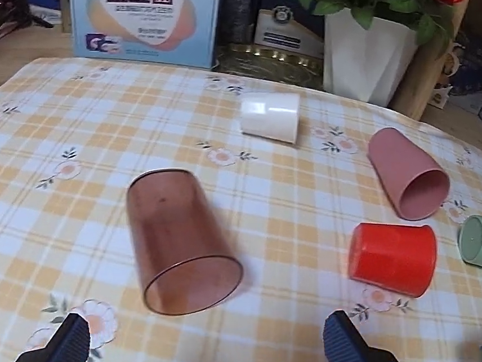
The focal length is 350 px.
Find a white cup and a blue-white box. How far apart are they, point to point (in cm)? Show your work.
White cup: pixel (267, 115), depth ≈ 37.3 cm
Blue-white box: pixel (145, 0), depth ≈ 50.4 cm
Difference across the image ≈ 31.1 cm
Depth difference = 50.4 − 37.3 = 13.1 cm
Straight-line distance = √(difference across the image² + depth difference²) = √(31.1² + 13.1²) = 33.7 cm
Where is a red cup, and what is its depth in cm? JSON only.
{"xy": [389, 257], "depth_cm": 24.9}
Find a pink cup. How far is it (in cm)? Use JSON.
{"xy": [430, 184], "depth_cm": 34.2}
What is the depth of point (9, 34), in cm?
70.8
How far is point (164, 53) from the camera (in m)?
0.58
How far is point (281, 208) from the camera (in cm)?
33.5
